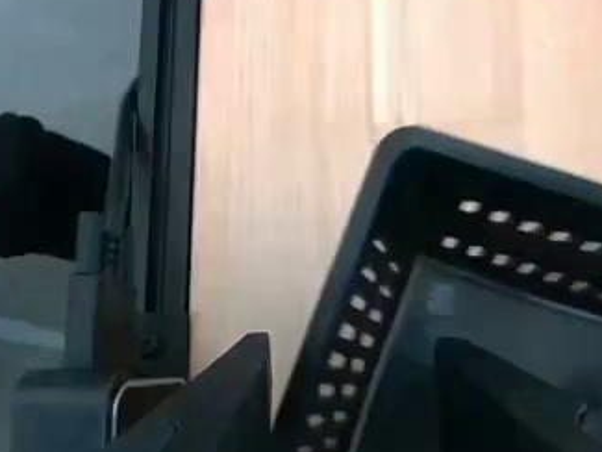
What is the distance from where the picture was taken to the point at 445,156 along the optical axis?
0.365ft

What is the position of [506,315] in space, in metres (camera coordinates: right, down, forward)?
(0.058, 0.025, 0.168)

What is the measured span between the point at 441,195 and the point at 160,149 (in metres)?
0.094

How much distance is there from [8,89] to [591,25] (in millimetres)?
1103

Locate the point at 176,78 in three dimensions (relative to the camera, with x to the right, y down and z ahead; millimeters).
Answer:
(-39, -46, 192)

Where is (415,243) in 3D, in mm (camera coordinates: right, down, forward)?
(31, 5, 162)

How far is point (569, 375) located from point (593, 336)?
0.50 inches

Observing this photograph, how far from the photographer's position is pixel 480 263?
16.2cm

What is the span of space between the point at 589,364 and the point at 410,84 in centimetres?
9.6

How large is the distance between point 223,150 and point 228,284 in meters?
0.041

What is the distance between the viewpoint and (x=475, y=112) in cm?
18.3

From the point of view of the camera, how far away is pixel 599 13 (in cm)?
18.6

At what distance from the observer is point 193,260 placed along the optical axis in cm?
18.0

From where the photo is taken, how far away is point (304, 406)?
0.119m

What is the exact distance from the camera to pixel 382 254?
5.33 inches

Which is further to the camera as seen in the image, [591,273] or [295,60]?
[295,60]

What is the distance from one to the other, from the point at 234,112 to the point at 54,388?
0.096 m

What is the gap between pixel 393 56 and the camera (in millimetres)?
188

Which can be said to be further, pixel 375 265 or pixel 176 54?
pixel 176 54

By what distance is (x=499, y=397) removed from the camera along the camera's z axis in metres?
0.081

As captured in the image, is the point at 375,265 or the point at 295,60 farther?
the point at 295,60
